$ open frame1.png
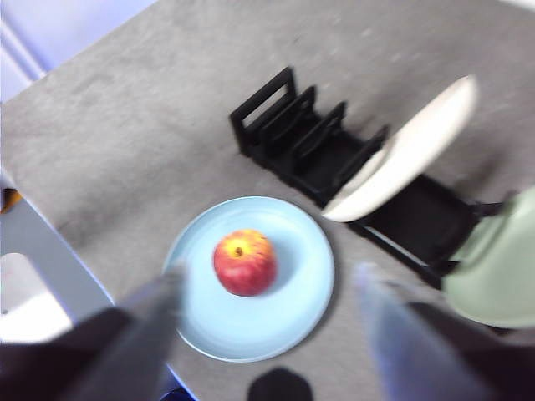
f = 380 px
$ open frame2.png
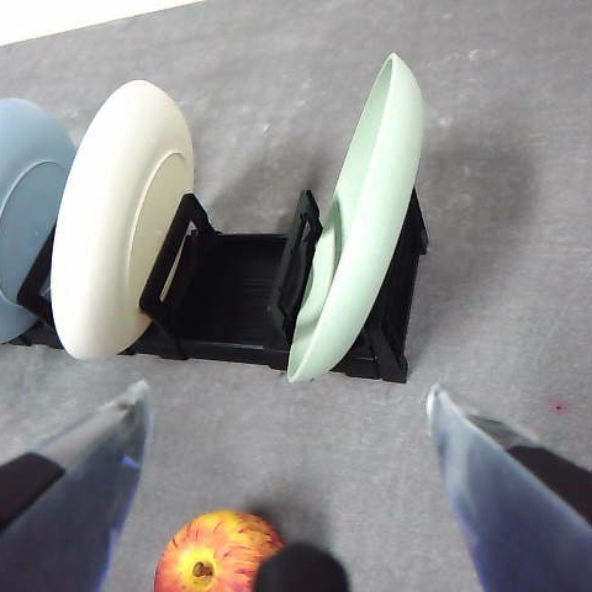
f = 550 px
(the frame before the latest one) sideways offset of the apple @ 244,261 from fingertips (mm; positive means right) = -30
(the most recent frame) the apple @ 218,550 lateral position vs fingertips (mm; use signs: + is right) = -38
